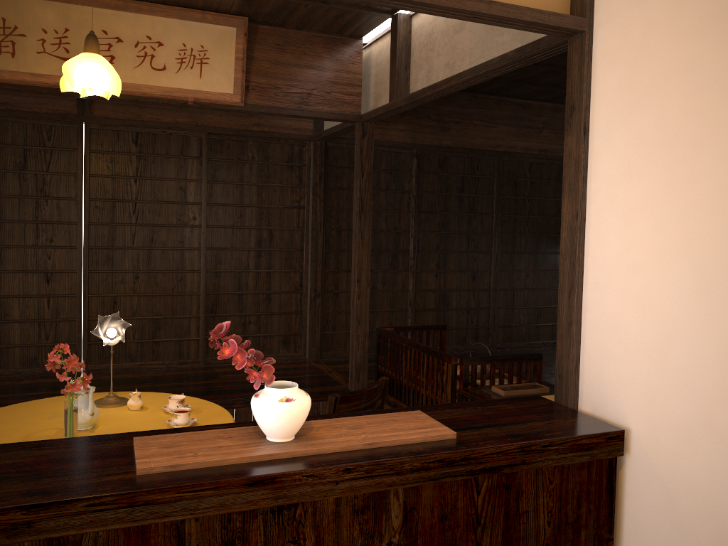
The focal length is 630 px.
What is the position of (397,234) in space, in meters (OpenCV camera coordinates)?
(0.33, -0.20, 6.12)

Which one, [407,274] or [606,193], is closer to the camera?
[606,193]

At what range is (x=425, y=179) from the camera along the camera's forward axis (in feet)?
20.2

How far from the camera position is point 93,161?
503 cm

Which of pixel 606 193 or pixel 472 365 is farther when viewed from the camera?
pixel 472 365

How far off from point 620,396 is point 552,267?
4.63 meters

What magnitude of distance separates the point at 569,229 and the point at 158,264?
12.3ft

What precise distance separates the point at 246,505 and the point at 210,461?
0.53 ft

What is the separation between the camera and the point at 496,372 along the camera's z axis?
4203mm

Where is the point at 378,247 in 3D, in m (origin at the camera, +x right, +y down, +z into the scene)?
(0.14, -0.07, 6.05)

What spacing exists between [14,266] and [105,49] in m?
2.00

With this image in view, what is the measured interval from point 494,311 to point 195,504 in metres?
5.16

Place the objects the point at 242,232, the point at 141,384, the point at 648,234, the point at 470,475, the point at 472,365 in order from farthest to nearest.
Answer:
the point at 242,232 → the point at 141,384 → the point at 472,365 → the point at 648,234 → the point at 470,475

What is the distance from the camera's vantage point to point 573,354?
248 cm

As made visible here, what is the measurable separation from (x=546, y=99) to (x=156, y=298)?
4.33 metres

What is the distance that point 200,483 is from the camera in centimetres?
168

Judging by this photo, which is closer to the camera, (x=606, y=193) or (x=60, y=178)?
(x=606, y=193)

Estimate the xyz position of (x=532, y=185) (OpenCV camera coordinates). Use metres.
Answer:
(1.77, -0.73, 6.62)

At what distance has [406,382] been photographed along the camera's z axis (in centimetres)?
416

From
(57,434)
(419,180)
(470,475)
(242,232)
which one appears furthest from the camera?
(419,180)

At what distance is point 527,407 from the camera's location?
2479 mm

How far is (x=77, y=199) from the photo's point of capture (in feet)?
16.4

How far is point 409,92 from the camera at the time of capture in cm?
408
